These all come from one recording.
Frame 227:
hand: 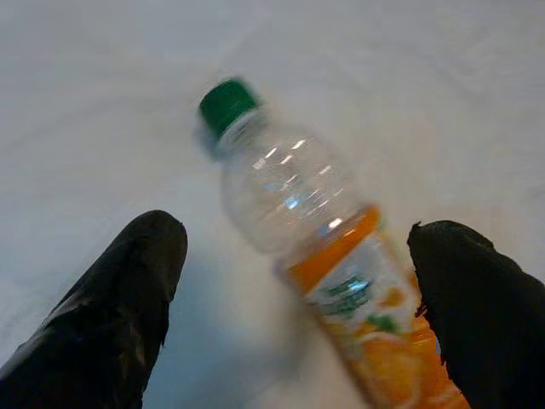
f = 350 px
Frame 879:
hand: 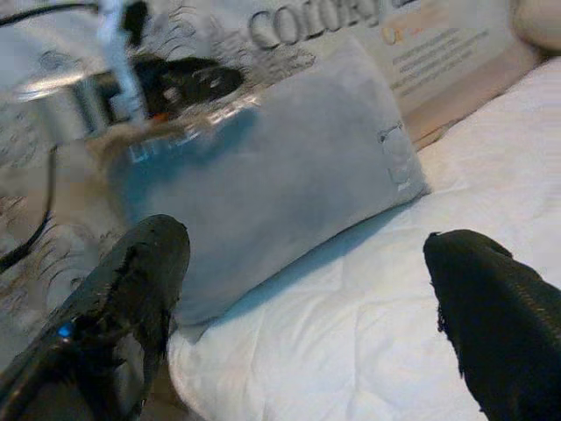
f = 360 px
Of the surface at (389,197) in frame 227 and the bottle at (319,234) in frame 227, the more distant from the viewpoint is the surface at (389,197) in frame 227.
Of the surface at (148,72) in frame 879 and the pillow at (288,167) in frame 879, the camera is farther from the pillow at (288,167) in frame 879.
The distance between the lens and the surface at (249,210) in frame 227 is eighteen centimetres.
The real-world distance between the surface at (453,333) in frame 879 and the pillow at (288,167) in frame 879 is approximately thirty-three centimetres.
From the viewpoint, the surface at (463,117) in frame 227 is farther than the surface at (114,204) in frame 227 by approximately ten centimetres.
